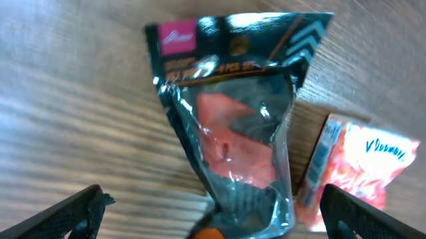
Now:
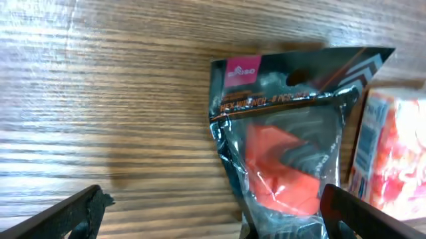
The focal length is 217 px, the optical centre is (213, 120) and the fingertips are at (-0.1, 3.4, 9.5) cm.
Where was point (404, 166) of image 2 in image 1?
[344, 180]
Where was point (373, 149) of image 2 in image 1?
[323, 163]
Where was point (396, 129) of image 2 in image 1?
[344, 147]
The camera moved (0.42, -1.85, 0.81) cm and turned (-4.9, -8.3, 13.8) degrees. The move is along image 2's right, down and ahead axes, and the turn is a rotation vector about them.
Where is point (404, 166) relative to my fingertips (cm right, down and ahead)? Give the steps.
Match in image 1: (344, 180)
Lens distortion: small
With the camera's turn undone = (344, 180) rotated by (4.9, 8.3, -13.8) degrees = (399, 126)
Shift in y = 126 - 166 = -40 px
Pixels from centre = 126 - 120 = 6 px
Depth = (focal length · move down - pixels from centre · move ahead) / shift = (217 · (-1.85) - 6 · 0.81) / (-40) = (-401.45 - 4.86) / (-40) = -406.31 / (-40) = 10.2 cm
Right of the camera = (x - centre x) · depth / focal length = (404 - 213) · 10.2 / 217 = 9.0 cm
Down from the camera = (y - centre y) · depth / focal length = (166 - 120) · 10.2 / 217 = 2.2 cm
Offset = (right, down, depth) - fingertips = (9.0, 2.2, 10.2) - (-0.1, 3.4, 9.5) = (9.1, -1.2, 0.7) cm
Would closing now pinch that exact spot? no
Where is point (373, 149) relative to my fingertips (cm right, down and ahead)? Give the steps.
Match in image 1: (323, 163)
Lens distortion: small
With the camera's turn undone = (323, 163) rotated by (4.9, 8.3, -13.8) degrees = (370, 114)
Shift in y = 114 - 149 = -35 px
Pixels from centre = 114 - 120 = -6 px
Depth = (focal length · move down - pixels from centre · move ahead) / shift = (217 · (-1.85) - (-6) · 0.81) / (-35) = (-401.45 - (-4.86)) / (-35) = -396.59 / (-35) = 11.3 cm
Right of the camera ≈ 8.5 cm
Down from the camera ≈ 1.6 cm
Offset = (right, down, depth) - fingertips = (8.5, 1.6, 11.3) - (-0.1, 3.4, 9.5) = (8.6, -1.8, 1.8) cm
Would closing now pinch that exact spot? no
